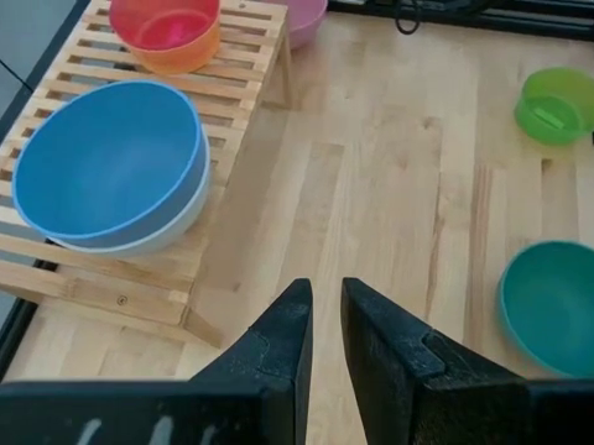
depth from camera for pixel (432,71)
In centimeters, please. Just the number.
65.9
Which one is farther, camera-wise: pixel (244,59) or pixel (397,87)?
pixel (397,87)
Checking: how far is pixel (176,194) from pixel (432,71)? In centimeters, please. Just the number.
53.4
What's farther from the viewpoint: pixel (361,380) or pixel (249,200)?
pixel (249,200)
